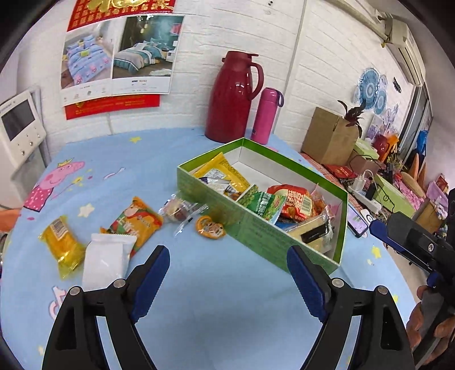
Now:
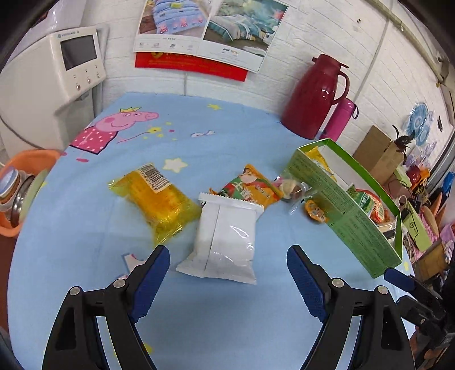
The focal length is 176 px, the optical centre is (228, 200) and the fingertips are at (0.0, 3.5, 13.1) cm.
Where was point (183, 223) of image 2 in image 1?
[79, 260]
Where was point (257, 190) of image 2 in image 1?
[139, 221]
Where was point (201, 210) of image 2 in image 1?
[86, 248]
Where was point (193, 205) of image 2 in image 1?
[81, 246]
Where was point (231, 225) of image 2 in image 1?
[101, 259]
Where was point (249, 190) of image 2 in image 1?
[130, 223]
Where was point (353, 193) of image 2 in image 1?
[249, 197]
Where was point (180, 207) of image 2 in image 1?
[72, 249]
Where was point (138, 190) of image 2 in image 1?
[51, 239]
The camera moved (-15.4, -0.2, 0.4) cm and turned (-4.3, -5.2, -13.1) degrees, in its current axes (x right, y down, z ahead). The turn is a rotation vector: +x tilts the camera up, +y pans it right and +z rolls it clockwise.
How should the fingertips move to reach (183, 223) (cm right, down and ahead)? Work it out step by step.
Match in image 1: (79, 260)
Lens distortion: too large to triangulate
Depth ≈ 18.1 cm
Right of the camera = (x - centre x) * depth / focal length = (183 - 228) * 18.1 / 176 = -4.6 cm
Down from the camera = (y - centre y) * depth / focal length = (223 - 200) * 18.1 / 176 = 2.4 cm
From the fingertips = (right, down, depth) - fingertips = (-4.6, 2.4, 18.1) - (0.0, 3.5, 13.1) = (-4.6, -1.1, 5.0) cm
Between the fingers? no
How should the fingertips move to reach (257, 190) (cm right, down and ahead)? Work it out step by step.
Match in image 1: (139, 221)
Lens distortion: too large to triangulate
Depth ≈ 24.6 cm
Right of the camera ≈ 4.2 cm
Down from the camera ≈ -1.3 cm
From the fingertips = (right, down, depth) - fingertips = (4.2, -1.3, 24.6) - (0.0, 3.5, 13.1) = (4.2, -4.8, 11.5) cm
Between the fingers? no
